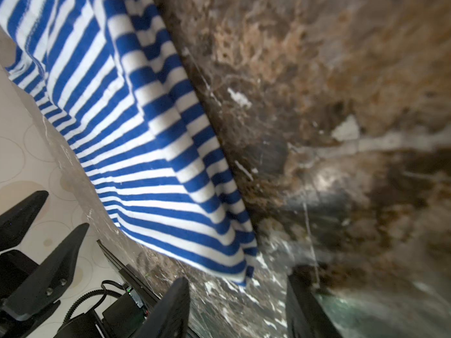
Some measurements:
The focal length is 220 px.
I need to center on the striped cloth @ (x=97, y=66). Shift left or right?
left
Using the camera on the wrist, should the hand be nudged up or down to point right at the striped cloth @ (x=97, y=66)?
up
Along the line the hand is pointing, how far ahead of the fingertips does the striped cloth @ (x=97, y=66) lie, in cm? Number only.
4.8
